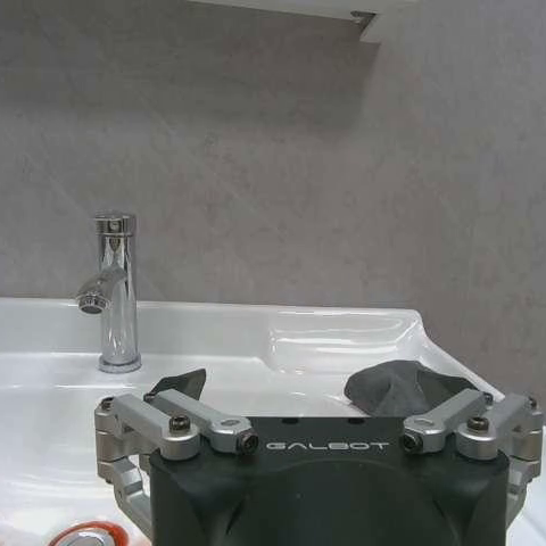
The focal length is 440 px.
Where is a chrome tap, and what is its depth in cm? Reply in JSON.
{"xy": [107, 295], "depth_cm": 43.6}
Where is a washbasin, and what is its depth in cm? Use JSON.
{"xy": [18, 383], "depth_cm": 50.1}
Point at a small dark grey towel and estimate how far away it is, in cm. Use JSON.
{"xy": [398, 387], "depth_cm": 48.7}
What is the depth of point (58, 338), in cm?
57.3
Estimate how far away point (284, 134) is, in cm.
58.9
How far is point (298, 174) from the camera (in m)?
0.601
